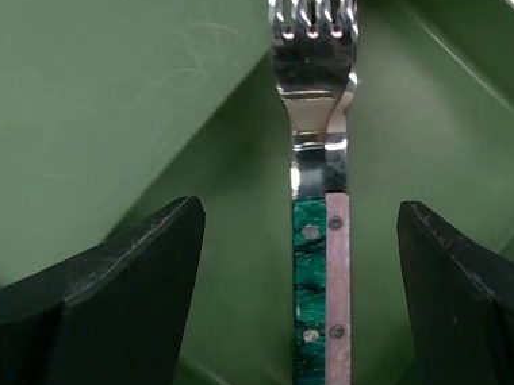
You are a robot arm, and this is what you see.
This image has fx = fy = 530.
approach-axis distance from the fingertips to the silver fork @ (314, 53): 0.036 m
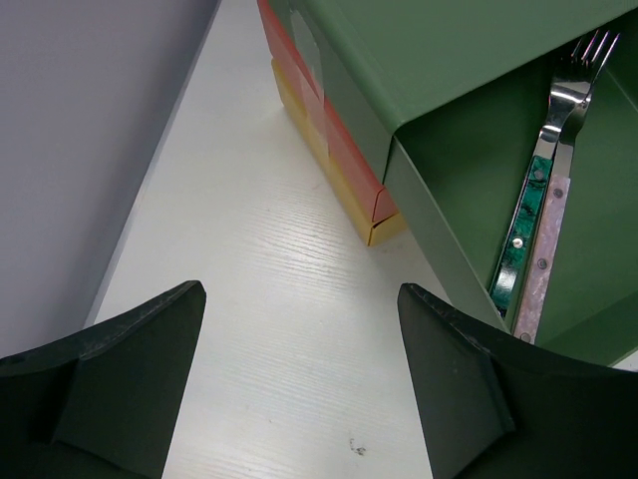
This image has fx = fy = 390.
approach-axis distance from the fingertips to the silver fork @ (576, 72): 0.157 m
